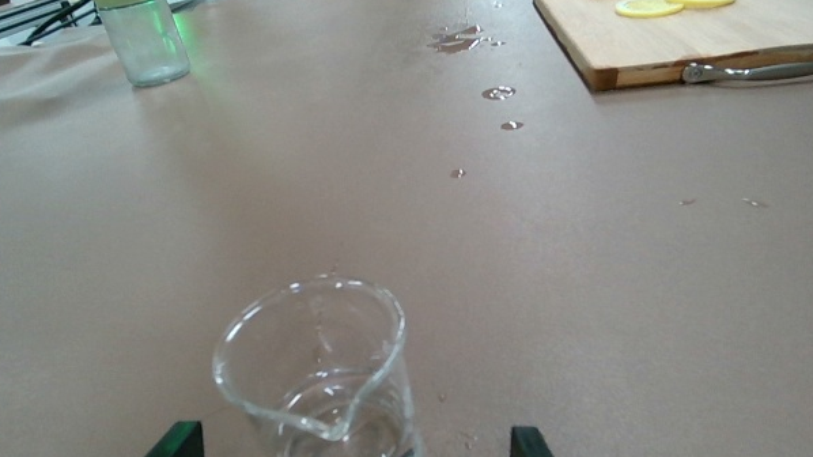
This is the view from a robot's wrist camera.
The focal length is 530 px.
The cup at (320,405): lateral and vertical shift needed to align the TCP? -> Left by 0.6in, up by 0.1in.
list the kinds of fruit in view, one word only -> lemon
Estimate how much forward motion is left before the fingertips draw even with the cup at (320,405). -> Approx. 0.8in.
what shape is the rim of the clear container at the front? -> It's round with a small pouring spout.
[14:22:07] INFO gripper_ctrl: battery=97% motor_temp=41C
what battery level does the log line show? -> The battery is at 97%.
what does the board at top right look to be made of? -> light wood
